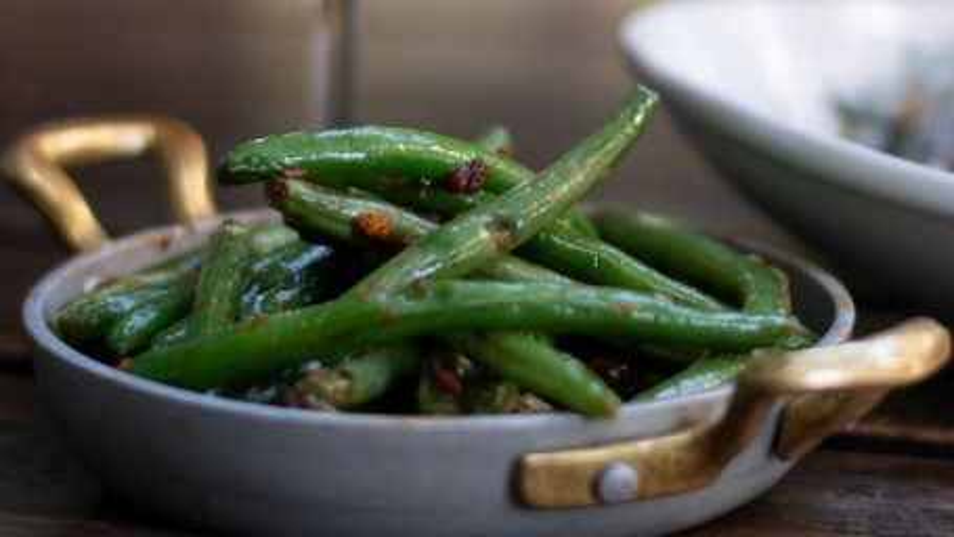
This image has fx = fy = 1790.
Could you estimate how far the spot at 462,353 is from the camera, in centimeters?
Estimated at 29.2 centimeters.
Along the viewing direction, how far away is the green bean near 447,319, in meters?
I'd say 0.286 meters.
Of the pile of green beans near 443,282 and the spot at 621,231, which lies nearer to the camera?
the pile of green beans near 443,282
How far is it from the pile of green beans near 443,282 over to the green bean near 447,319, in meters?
My estimate is 0.006 meters.
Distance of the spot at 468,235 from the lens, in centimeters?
It's roughly 29.8 centimeters from the lens.
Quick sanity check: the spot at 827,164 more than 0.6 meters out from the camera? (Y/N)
N
